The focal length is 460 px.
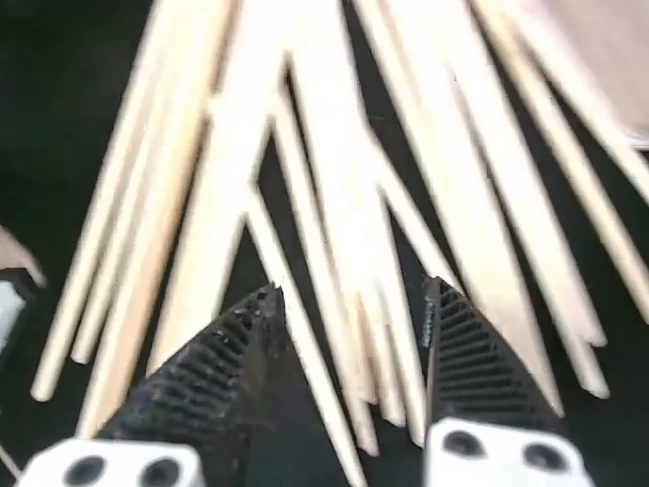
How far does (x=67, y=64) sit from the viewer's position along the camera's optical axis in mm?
159

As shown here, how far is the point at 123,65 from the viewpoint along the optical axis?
6.28 inches

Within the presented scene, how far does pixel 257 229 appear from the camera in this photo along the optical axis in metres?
0.165

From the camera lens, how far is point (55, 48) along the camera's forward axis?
159mm

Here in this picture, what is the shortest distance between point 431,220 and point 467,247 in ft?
0.053

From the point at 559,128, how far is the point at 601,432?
0.115 m

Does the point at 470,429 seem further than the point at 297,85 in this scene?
No

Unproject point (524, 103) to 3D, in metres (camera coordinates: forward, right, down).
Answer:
(0.162, 0.072, -0.046)

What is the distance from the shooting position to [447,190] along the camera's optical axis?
0.164 m

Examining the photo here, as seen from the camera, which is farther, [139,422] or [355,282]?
[355,282]

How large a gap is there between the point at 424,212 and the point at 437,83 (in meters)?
0.045

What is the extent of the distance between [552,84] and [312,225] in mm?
97

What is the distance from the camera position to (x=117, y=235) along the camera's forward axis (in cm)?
16.4

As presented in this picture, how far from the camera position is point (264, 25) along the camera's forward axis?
0.158 metres

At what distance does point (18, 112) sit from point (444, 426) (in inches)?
6.62

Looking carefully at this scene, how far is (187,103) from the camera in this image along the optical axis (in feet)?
0.524

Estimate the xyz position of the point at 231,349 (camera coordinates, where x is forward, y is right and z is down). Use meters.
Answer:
(0.108, -0.020, 0.026)

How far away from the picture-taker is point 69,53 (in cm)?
15.9

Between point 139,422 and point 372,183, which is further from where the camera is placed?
point 372,183

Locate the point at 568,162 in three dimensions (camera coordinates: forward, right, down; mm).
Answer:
(164, 89, -26)

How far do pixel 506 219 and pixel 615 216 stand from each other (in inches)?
1.55
